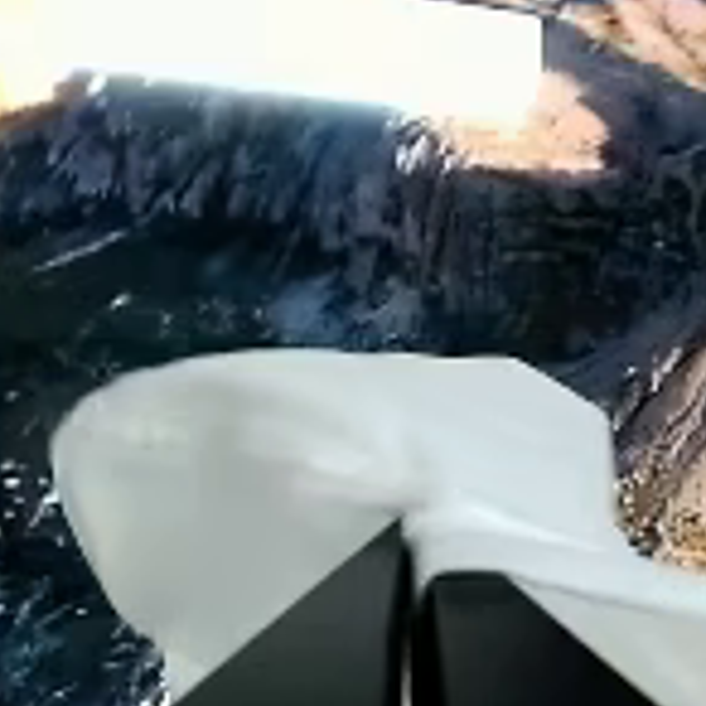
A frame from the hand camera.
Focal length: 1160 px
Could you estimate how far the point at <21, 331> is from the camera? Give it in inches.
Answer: approximately 13.6 inches
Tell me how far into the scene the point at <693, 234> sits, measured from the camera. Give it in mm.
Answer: approximately 430 millimeters
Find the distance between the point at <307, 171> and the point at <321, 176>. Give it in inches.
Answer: approximately 0.2 inches
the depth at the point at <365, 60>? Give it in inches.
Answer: approximately 15.3 inches
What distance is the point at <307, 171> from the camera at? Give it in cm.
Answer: approximately 37.9 centimeters
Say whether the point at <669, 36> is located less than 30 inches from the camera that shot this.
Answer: yes
